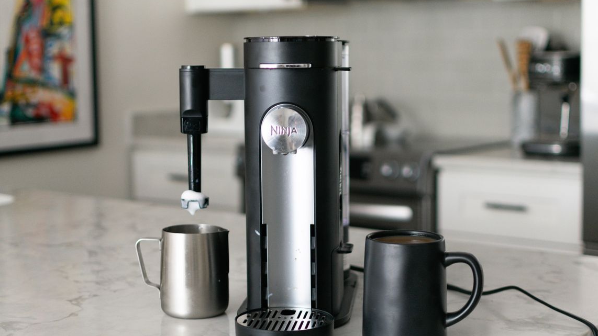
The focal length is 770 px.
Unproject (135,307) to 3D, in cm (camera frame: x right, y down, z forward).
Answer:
(-23, 19, 106)

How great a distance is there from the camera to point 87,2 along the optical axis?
10.8ft

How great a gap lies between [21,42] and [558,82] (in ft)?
6.81

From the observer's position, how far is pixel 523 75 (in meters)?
3.03

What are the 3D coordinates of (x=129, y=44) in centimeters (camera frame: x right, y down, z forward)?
(-79, -57, 355)

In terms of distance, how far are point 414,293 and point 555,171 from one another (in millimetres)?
1873

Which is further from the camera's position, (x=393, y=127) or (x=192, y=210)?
(x=393, y=127)

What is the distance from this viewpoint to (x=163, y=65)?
3.73 metres

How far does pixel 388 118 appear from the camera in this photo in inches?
140

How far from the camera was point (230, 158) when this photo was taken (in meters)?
3.26

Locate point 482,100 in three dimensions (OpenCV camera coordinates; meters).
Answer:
(0.80, -0.29, 3.35)

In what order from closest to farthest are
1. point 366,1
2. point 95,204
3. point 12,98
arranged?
1. point 95,204
2. point 12,98
3. point 366,1

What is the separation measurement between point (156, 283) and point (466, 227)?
1.80 meters

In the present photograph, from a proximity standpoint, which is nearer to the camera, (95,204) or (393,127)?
(95,204)

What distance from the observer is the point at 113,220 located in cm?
172

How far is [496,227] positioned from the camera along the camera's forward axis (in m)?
2.72

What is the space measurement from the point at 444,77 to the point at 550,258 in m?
2.17

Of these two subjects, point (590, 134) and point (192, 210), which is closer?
point (192, 210)

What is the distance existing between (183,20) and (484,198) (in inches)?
72.9

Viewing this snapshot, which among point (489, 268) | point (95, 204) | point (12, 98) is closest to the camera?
point (489, 268)

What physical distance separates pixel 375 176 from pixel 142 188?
4.10 ft

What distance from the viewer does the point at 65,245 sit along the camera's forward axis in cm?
147

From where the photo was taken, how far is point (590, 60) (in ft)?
8.03
